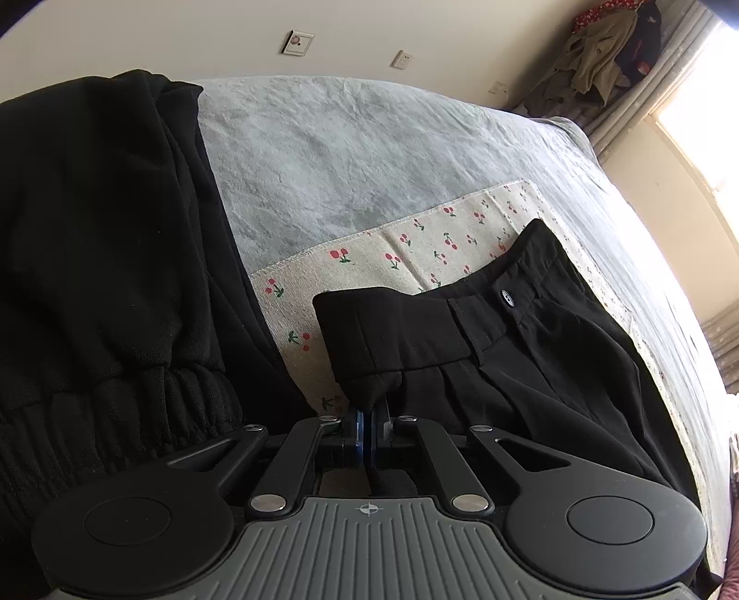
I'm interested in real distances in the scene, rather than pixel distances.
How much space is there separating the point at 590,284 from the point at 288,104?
43.8 cm

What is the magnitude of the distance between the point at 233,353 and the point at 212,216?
8.5 centimetres

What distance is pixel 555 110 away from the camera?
155.8cm

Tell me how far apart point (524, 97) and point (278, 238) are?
2.344 metres

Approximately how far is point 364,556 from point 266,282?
6.84 inches

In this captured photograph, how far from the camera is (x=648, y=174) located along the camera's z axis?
1530 mm

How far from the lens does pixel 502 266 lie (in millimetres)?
308

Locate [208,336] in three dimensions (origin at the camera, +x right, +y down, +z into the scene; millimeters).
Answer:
(-65, 6, 129)

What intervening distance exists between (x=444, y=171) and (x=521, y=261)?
0.134 metres

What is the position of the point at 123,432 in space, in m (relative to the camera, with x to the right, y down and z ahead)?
(-0.083, 0.037, 0.090)

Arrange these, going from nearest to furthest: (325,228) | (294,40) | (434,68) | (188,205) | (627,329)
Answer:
1. (188,205)
2. (325,228)
3. (627,329)
4. (294,40)
5. (434,68)

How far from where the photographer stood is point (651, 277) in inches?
28.00

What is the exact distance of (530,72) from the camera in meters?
1.585

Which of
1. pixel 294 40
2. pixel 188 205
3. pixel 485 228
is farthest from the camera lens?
pixel 294 40

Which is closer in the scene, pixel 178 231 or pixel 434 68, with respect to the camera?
pixel 178 231

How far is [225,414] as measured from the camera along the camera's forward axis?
4.69 inches

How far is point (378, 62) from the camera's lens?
3.406 ft

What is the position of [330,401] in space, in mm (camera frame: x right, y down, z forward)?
(-22, 44, 185)

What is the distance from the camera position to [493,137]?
54.1cm

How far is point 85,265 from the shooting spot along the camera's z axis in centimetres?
10.6

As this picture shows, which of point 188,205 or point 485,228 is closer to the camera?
point 188,205

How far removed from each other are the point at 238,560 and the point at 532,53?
2291mm

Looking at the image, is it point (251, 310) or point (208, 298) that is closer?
point (208, 298)
